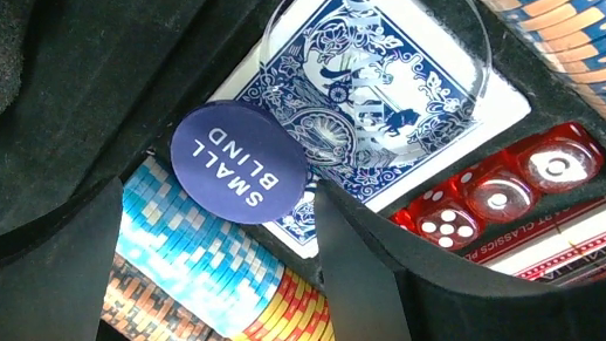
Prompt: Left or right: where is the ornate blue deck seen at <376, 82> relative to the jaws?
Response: Right

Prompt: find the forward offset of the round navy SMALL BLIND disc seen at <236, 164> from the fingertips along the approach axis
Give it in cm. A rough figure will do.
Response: 1 cm

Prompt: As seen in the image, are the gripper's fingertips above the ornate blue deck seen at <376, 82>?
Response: No

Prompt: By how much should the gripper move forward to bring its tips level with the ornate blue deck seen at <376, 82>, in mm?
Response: 7 mm

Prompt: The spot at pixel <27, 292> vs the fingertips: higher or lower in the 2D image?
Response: Lower

